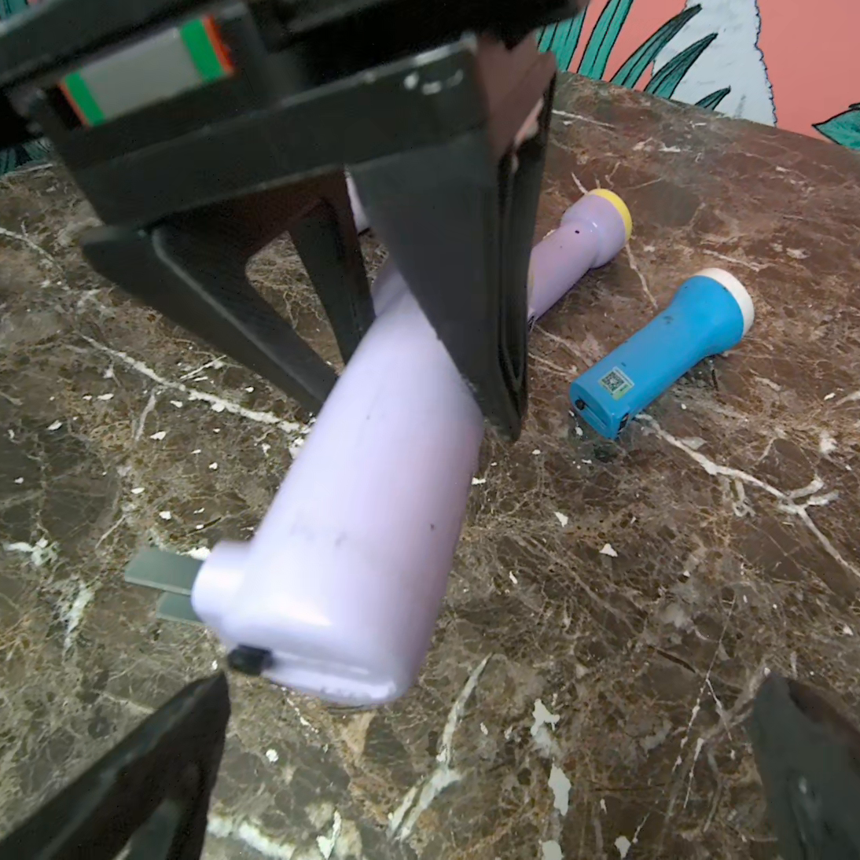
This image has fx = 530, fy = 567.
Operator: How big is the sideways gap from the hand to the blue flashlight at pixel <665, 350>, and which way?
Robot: Right 99 millimetres
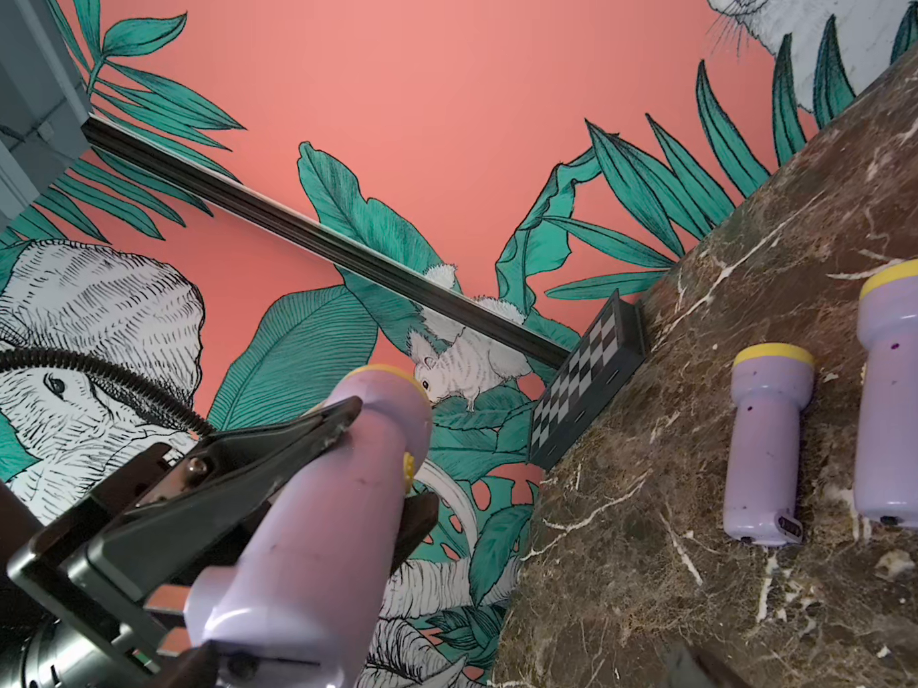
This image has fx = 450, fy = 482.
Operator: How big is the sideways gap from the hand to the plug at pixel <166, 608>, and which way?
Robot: Left 81 millimetres
